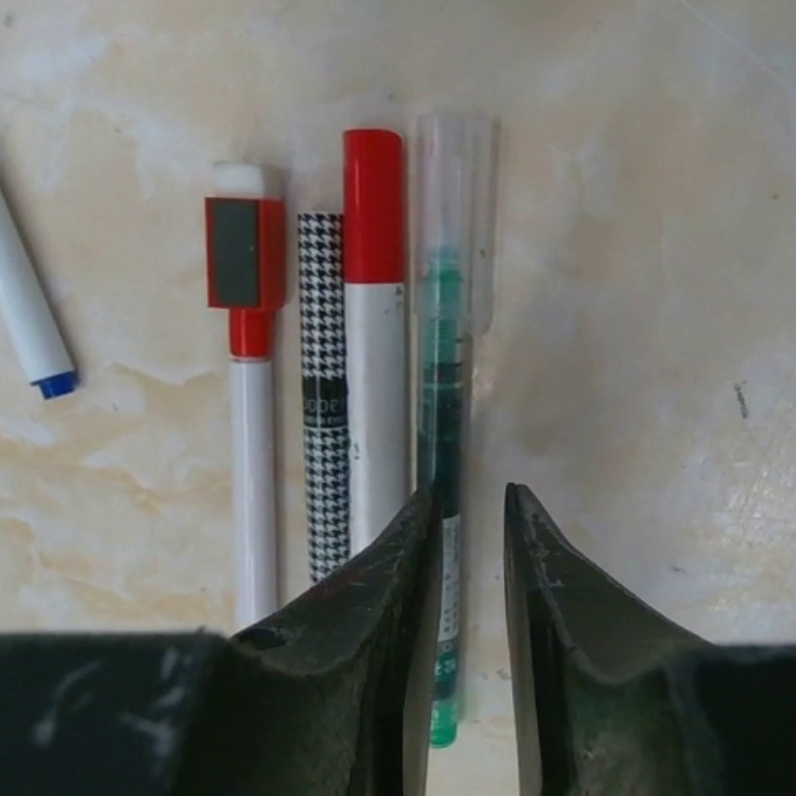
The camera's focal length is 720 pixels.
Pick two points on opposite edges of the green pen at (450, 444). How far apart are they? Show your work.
Physical size ≈ 14.5 cm
Endpoints: (445, 745), (456, 118)
Apparent size = sqrt((456 - 445)^2 + (745 - 118)^2) = 627 px
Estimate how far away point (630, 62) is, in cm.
13.9
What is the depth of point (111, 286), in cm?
16.7
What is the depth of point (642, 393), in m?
0.153
